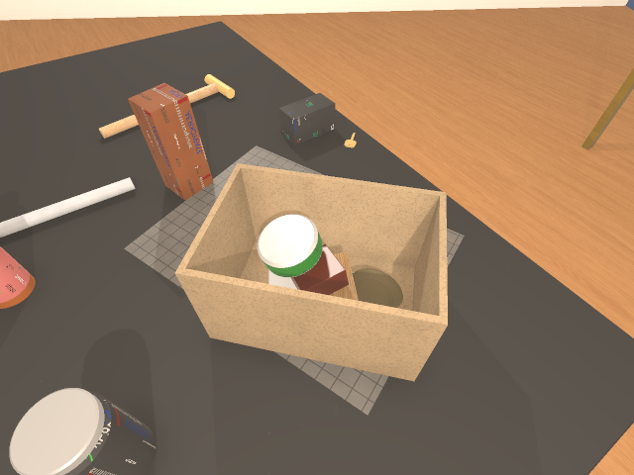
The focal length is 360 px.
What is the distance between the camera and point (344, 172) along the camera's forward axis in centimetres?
78.1

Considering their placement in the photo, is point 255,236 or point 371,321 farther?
point 255,236

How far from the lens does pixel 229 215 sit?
20.23 inches

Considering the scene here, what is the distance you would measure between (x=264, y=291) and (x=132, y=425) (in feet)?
0.68

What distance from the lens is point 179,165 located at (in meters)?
0.67

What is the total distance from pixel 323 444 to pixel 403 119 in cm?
217.3

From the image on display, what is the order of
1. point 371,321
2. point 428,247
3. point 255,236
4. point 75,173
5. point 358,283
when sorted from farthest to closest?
point 75,173 > point 255,236 > point 358,283 > point 428,247 > point 371,321

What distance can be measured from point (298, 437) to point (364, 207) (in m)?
0.32

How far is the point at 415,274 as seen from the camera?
23.25 inches

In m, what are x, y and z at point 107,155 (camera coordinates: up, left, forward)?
(0.186, 0.477, 0.824)

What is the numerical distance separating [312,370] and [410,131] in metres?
1.99

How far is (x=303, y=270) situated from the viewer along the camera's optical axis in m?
0.47

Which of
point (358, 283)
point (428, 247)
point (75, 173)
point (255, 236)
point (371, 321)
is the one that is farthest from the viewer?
point (75, 173)

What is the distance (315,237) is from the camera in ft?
1.54

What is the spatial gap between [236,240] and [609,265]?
1.72 m

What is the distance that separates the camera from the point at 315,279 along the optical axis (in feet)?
1.55

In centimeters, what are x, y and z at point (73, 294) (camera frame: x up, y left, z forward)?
(-9.3, 39.7, 59.0)

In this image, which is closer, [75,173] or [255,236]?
[255,236]

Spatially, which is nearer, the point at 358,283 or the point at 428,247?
the point at 428,247

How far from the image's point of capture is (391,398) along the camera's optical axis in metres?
0.48

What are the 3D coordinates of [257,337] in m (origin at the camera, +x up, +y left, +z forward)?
(-0.139, 0.083, 0.500)

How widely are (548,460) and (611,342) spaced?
0.702ft

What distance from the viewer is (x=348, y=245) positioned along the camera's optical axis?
610mm
